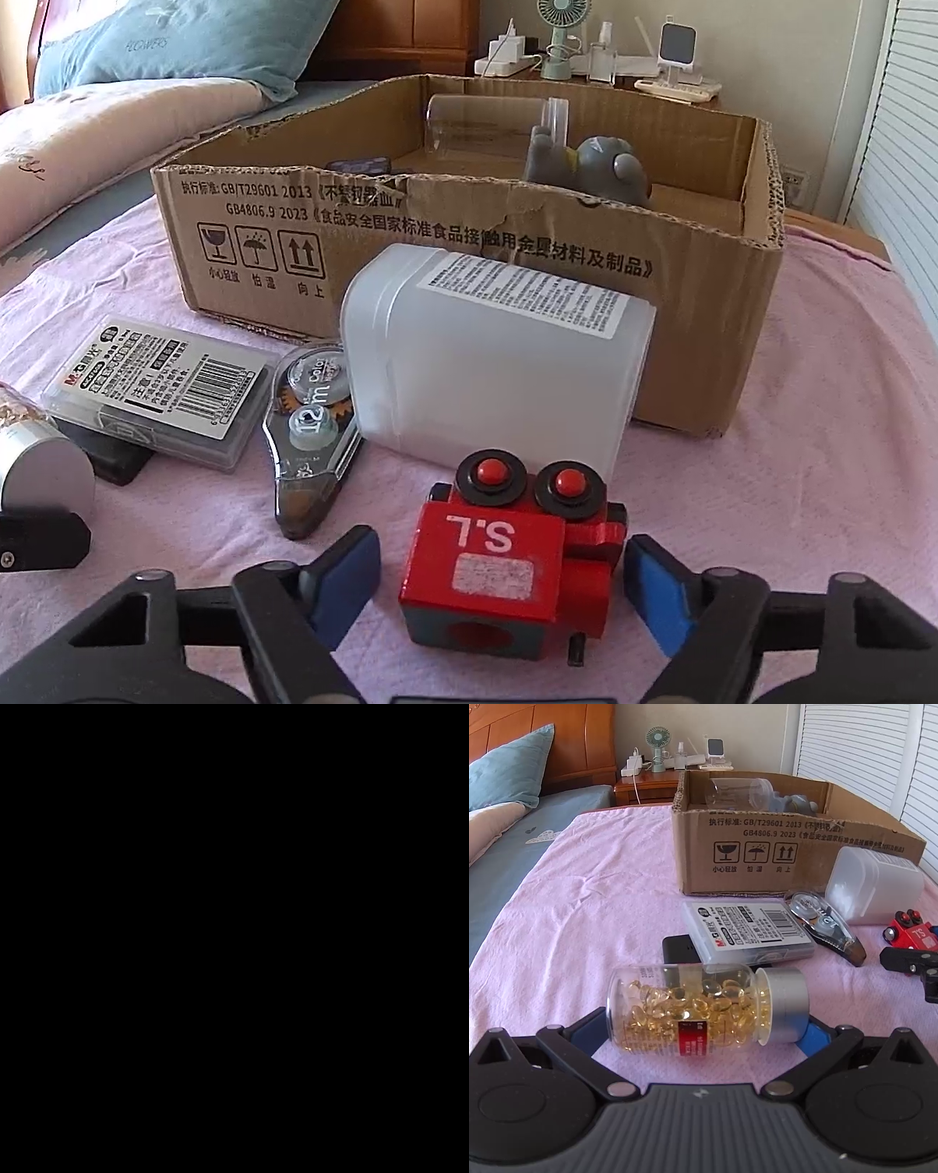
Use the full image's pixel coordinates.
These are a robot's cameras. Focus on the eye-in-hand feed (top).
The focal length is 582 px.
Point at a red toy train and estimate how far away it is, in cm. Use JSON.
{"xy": [507, 565], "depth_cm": 13.2}
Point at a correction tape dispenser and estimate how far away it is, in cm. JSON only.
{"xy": [309, 434], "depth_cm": 18.5}
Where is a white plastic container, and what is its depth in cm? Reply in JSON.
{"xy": [491, 356], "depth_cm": 15.0}
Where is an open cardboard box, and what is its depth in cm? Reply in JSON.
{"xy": [476, 238], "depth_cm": 17.6}
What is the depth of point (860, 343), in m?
0.25
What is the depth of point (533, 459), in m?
0.16
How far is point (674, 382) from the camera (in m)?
0.18
